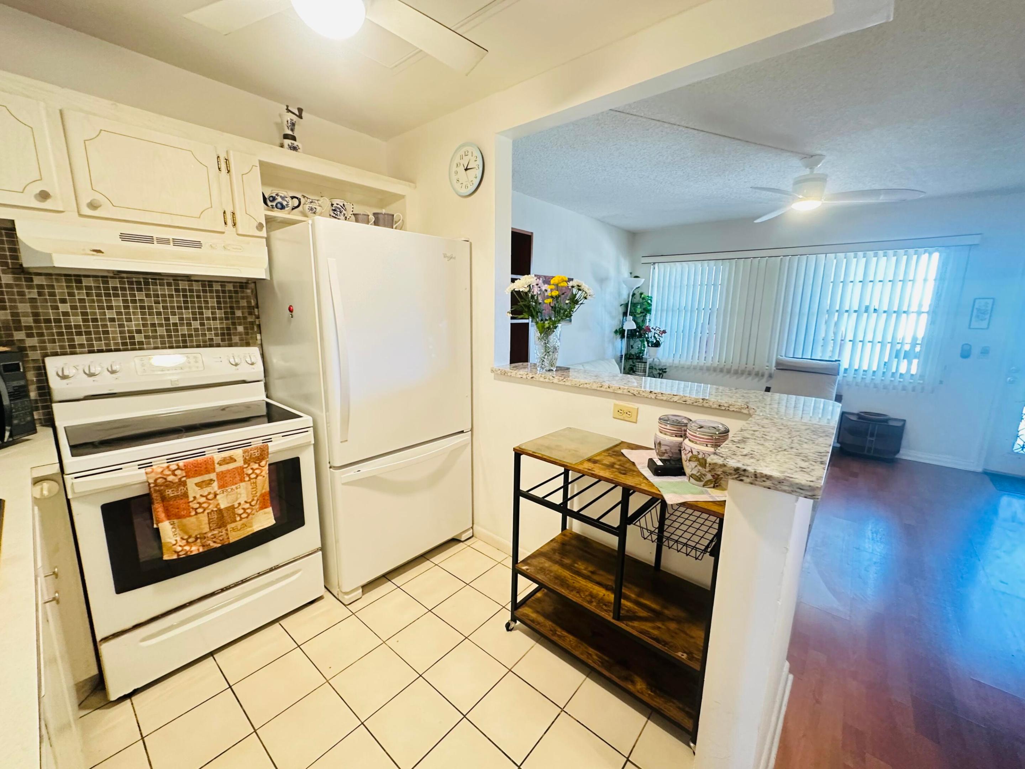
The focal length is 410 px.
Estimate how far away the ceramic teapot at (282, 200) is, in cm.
207.2
